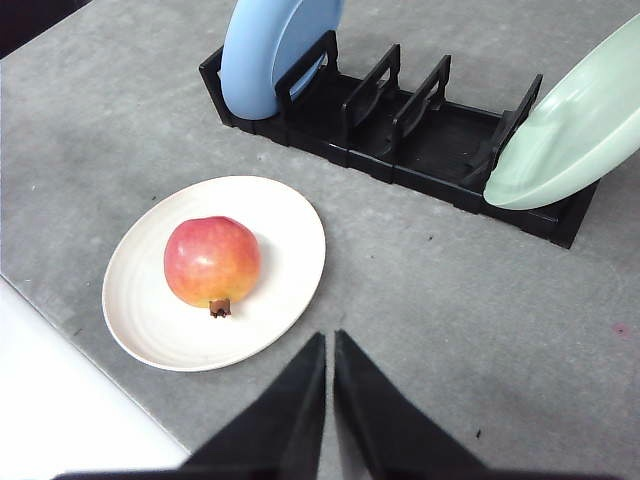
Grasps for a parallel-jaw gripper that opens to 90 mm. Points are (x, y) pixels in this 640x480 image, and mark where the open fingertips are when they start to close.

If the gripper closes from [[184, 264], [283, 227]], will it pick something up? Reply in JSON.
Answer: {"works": false, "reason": "finger_hits_object"}

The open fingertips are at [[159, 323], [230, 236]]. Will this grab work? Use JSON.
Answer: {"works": false, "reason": "finger_hits_object"}

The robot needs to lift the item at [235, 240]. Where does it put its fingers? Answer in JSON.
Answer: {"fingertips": [[160, 280], [262, 244]]}

